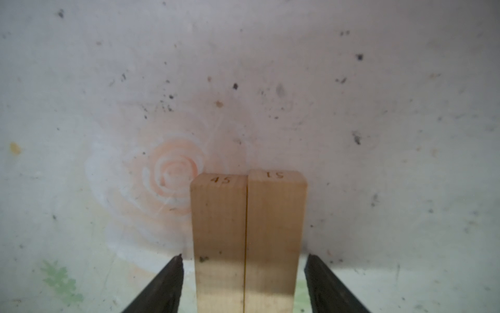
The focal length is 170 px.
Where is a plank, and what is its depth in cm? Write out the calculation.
Pixel: (276, 189)
Opposite edges: (246, 241), (300, 242)
Span in pixels = √((300 − 246)² + (242 − 241)²) = 54 px
Physical span ≈ 2.4 cm
Distance from the camera = focal length × physical span / span in pixels = 170 × 2.4 / 54 = 7.6 cm
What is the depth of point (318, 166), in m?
0.083
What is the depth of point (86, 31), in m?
0.075
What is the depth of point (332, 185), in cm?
8.4
